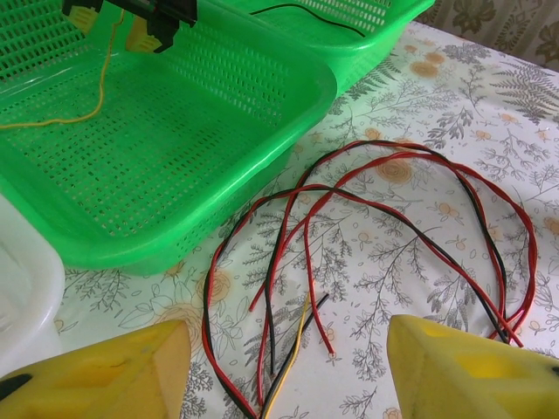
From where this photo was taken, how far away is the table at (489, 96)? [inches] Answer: 17.9in.
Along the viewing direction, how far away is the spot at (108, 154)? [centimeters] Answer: 34.4cm.
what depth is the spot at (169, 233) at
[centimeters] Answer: 18.7cm.
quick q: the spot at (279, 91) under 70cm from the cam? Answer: Yep.
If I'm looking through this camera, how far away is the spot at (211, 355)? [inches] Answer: 9.2in.
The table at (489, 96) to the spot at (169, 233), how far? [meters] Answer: 0.464m.
